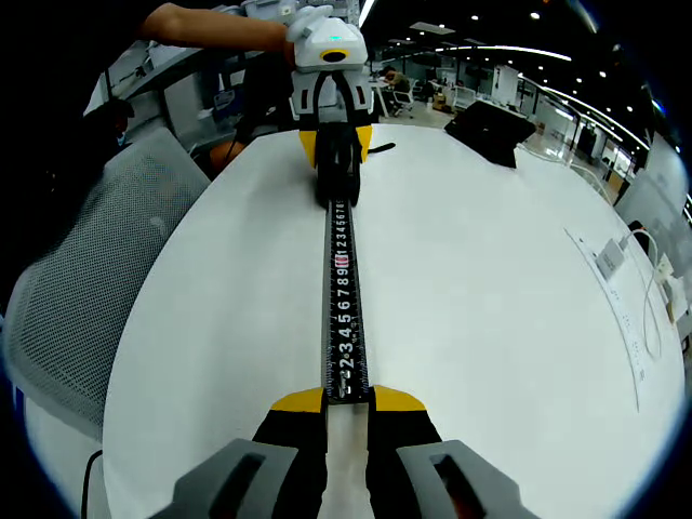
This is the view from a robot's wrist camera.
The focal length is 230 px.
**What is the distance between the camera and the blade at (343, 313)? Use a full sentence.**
Seen from the camera, the blade at (343, 313) lies at a depth of 14.8cm.

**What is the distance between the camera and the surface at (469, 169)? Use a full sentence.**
Seen from the camera, the surface at (469, 169) lies at a depth of 32.9cm.

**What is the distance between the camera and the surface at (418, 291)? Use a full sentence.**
Seen from the camera, the surface at (418, 291) lies at a depth of 17.4cm.

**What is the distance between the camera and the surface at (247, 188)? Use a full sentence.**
Seen from the camera, the surface at (247, 188) lies at a depth of 29.5cm.

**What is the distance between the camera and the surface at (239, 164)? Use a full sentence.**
Seen from the camera, the surface at (239, 164) lies at a depth of 36.8cm.

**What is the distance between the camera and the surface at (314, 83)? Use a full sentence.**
Seen from the camera, the surface at (314, 83) lies at a depth of 19.4cm.

